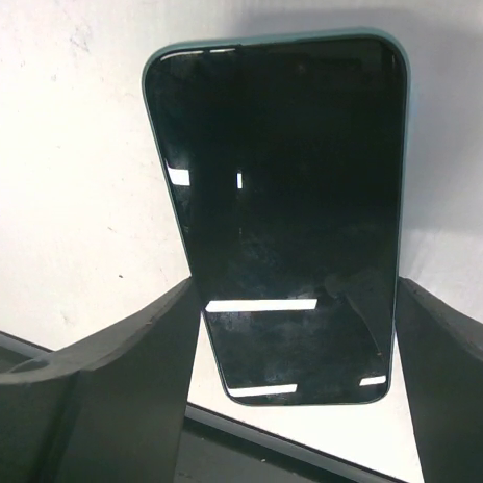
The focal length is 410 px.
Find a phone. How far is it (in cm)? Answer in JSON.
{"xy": [278, 131], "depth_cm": 11.7}
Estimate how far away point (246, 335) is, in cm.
15.9
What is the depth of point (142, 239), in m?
0.218
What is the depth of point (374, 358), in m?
0.162
